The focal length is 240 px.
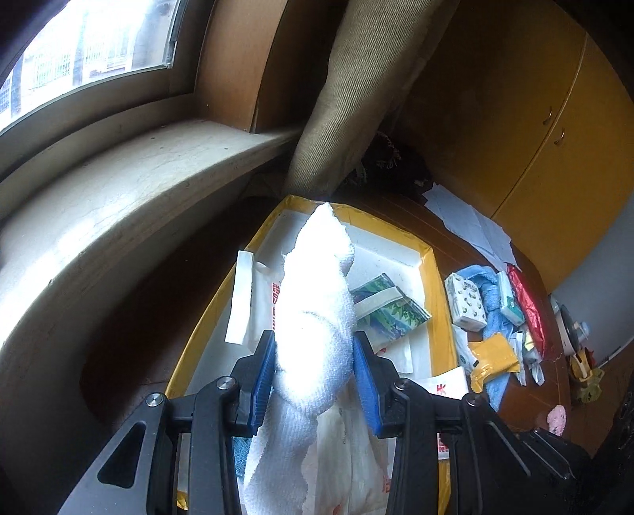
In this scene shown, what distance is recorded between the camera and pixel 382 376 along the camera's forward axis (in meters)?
0.084

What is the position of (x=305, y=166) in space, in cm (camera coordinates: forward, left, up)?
(26.1, 0.9, 12.2)

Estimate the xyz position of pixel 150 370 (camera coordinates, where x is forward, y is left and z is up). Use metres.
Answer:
(0.144, 0.122, -0.073)

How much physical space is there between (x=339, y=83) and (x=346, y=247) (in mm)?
190

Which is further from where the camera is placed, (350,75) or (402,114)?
(402,114)

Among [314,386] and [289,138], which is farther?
[289,138]

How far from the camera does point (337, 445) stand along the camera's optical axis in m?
0.118

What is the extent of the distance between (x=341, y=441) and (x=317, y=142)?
0.892 ft

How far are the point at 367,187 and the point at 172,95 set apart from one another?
356mm

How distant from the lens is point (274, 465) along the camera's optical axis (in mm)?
77

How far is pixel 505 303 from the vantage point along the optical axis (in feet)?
0.823

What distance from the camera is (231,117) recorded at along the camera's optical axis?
213mm

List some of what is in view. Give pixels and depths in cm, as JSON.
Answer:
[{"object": "white towel", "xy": [317, 317], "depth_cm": 11.0}]

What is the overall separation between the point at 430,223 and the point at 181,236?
41.7cm

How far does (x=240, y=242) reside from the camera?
251 mm

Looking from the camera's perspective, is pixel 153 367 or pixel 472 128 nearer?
pixel 153 367

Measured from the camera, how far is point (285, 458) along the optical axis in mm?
79

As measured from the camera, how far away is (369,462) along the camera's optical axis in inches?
4.48
